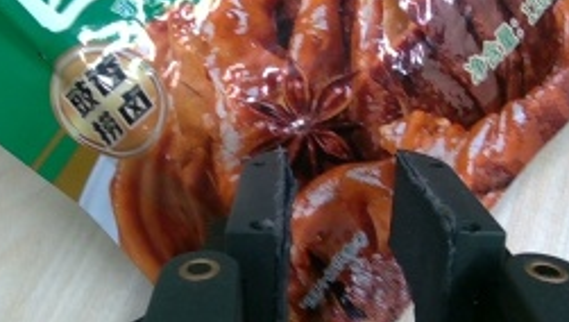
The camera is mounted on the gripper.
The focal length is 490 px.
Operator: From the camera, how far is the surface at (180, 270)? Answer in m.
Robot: 0.069
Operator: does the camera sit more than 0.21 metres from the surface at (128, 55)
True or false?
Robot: False.
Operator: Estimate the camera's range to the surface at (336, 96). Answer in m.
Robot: 0.120
